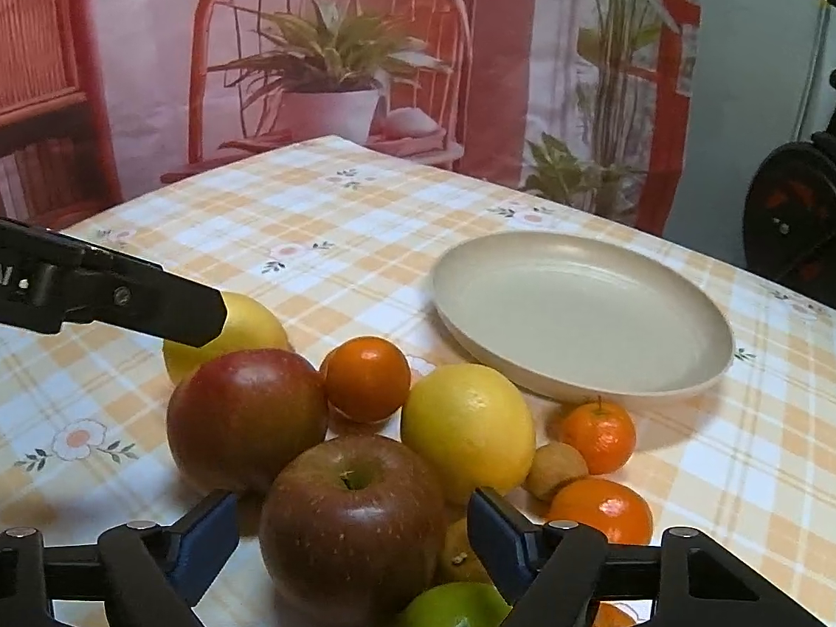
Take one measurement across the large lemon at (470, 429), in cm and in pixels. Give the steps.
True span ≈ 5.6 cm
Edges: (428, 375), (515, 485)
Span in pixels = √((515 - 428)² + (485 - 375)²) = 140 px
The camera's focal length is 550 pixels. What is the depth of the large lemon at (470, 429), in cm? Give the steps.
Depth = focal length · true span / span in pixels = 550 · 5.6 / 140 = 22.0 cm
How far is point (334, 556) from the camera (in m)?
0.13
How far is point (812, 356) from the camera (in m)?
0.31
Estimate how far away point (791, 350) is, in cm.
31.2
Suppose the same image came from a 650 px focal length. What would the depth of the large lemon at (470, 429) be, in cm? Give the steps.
Depth = focal length · true span / span in pixels = 650 · 5.6 / 140 = 26.0 cm
